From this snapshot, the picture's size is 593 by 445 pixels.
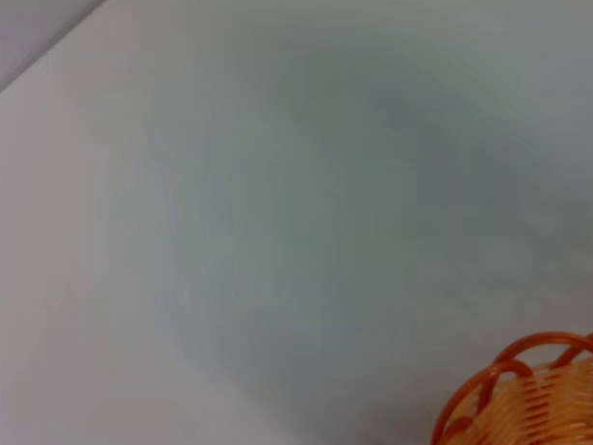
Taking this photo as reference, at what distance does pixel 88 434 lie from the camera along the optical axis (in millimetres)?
214

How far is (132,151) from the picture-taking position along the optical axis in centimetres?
26.2

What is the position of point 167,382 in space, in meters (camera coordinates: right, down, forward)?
(-0.048, 0.060, 0.220)

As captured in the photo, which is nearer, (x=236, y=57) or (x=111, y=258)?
(x=111, y=258)

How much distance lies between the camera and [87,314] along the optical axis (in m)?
0.233

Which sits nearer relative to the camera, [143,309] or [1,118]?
[143,309]

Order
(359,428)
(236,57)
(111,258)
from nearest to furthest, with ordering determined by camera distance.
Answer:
(359,428), (111,258), (236,57)

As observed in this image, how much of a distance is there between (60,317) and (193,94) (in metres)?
0.114

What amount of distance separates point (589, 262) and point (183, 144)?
17.4 centimetres

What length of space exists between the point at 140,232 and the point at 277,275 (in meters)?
0.062

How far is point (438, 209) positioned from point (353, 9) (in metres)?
0.113

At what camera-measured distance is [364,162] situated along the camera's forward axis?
254 millimetres

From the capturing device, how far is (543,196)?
0.244m

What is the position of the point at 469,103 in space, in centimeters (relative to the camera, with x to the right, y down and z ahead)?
(7.7, -5.3, 26.4)

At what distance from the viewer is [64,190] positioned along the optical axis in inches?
10.07

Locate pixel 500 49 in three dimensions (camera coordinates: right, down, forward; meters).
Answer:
(0.094, -0.080, 0.275)

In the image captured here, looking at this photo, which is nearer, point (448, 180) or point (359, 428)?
point (359, 428)

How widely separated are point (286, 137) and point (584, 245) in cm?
12.9

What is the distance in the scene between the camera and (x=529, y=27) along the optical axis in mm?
279

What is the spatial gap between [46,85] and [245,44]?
9.7 centimetres

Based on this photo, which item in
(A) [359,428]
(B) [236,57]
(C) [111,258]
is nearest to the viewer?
(A) [359,428]

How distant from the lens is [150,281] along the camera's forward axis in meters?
0.237

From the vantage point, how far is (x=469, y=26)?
11.06 inches
